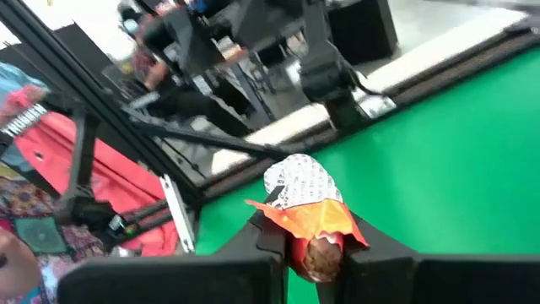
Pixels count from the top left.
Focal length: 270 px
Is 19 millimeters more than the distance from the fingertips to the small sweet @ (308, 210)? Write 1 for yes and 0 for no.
0
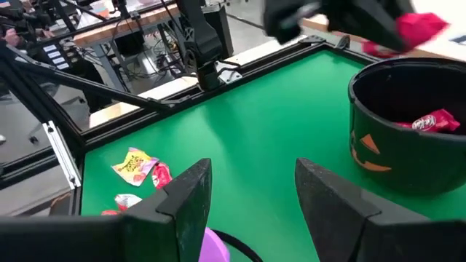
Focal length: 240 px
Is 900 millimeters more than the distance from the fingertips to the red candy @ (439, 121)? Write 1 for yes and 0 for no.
1
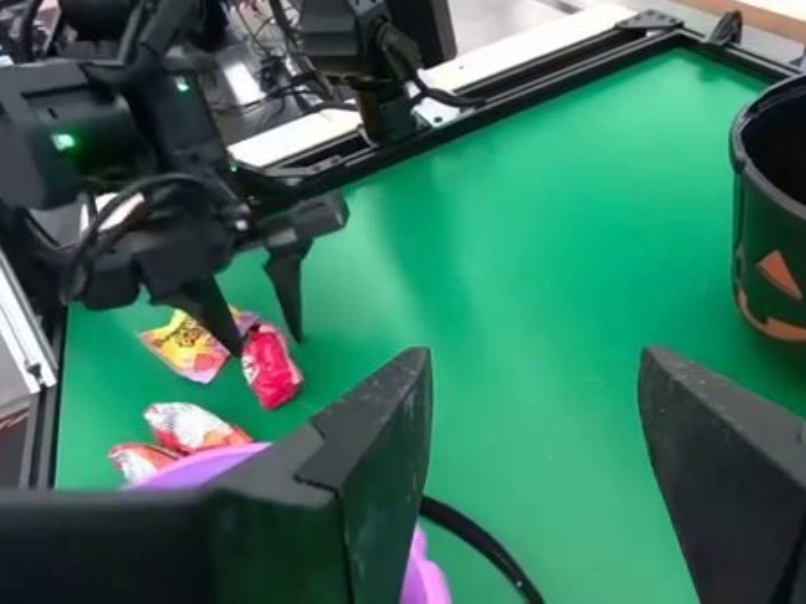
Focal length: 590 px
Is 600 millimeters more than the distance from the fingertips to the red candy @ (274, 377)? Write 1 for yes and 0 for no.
1
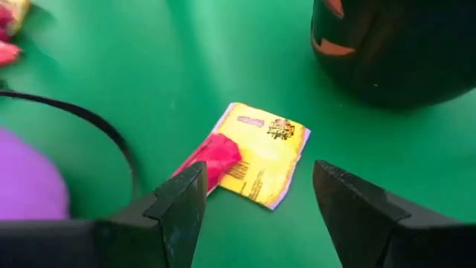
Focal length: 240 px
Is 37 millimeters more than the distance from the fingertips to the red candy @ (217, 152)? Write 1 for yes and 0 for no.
0
